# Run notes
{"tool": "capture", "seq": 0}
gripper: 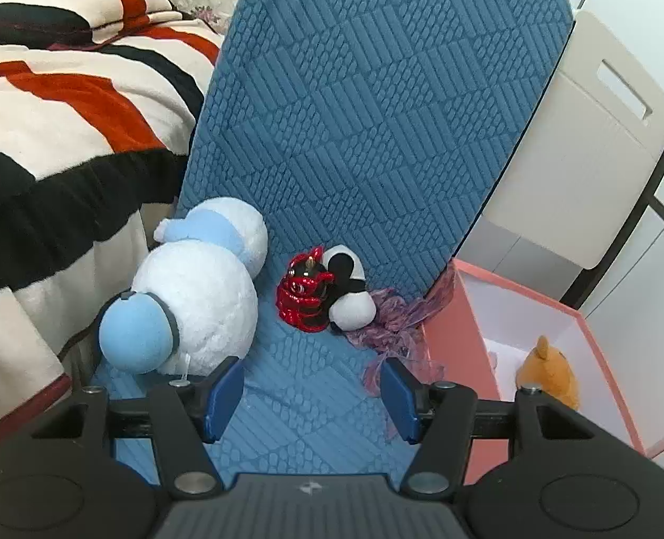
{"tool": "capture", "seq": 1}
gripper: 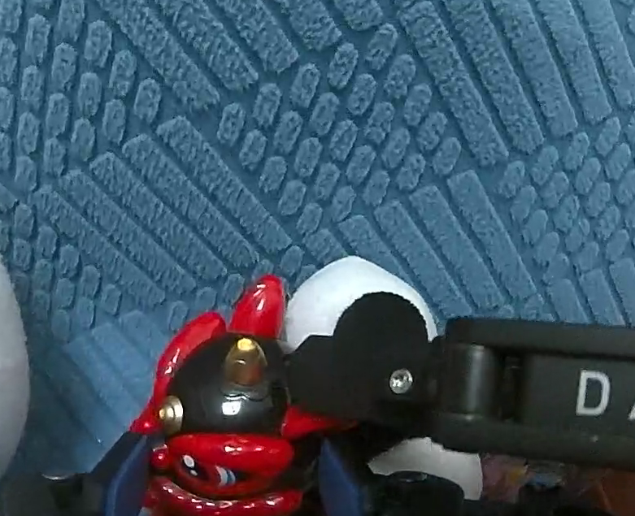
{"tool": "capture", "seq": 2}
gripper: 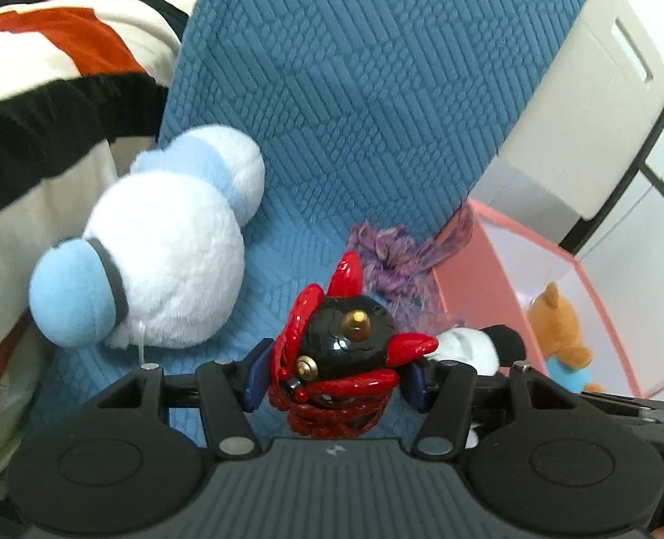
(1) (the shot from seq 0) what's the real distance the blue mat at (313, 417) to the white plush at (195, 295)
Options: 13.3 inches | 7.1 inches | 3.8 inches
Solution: 7.1 inches
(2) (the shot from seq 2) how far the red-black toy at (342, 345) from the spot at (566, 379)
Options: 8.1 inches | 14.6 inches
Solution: 14.6 inches
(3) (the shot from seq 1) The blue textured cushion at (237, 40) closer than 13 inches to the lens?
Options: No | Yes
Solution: Yes
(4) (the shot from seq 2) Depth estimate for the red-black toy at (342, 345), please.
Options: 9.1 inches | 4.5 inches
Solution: 4.5 inches
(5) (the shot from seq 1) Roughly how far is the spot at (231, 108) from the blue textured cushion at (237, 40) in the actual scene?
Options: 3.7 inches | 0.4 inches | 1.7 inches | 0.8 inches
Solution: 0.8 inches
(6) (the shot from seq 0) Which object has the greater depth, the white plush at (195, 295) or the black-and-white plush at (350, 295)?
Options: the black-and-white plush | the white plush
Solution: the black-and-white plush
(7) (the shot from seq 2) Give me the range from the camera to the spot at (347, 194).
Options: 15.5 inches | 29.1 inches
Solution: 15.5 inches
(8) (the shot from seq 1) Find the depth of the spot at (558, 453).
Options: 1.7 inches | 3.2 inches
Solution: 3.2 inches
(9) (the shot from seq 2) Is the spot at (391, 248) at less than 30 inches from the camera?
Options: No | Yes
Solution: Yes
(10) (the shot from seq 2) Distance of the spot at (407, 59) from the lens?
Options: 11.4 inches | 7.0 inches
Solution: 11.4 inches
